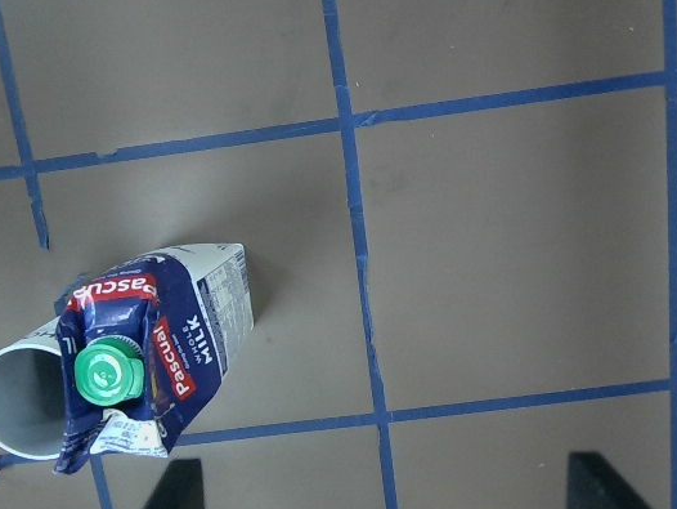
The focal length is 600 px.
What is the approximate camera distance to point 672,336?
0.472 m

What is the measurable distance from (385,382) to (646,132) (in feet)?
0.899

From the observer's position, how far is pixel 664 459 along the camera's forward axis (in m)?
0.494

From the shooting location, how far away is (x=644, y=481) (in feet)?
1.636

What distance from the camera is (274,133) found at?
1.467ft

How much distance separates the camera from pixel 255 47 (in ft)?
1.426

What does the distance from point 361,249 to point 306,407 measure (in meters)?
0.140

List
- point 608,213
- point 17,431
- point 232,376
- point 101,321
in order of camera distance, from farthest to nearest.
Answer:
1. point 232,376
2. point 608,213
3. point 17,431
4. point 101,321

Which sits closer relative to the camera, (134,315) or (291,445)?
(134,315)

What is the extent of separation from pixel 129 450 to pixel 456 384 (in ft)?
0.925

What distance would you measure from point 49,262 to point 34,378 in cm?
9.0

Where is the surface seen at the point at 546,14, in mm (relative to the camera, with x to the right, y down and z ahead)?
(148, -170, 425)

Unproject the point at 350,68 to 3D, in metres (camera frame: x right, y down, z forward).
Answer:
(0.009, -0.135, 0.436)

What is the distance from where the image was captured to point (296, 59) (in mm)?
436

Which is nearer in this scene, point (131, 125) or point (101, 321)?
point (101, 321)

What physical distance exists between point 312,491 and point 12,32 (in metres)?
0.430

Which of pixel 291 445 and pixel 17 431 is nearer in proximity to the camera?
pixel 17 431

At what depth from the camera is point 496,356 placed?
0.479 metres

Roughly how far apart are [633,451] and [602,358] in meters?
0.087

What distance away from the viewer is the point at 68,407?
28.3 cm

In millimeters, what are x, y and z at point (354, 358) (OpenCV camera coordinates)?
(13, 84, 483)

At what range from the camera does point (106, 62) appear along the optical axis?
17.30 inches

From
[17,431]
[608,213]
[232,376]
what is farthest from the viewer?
[232,376]
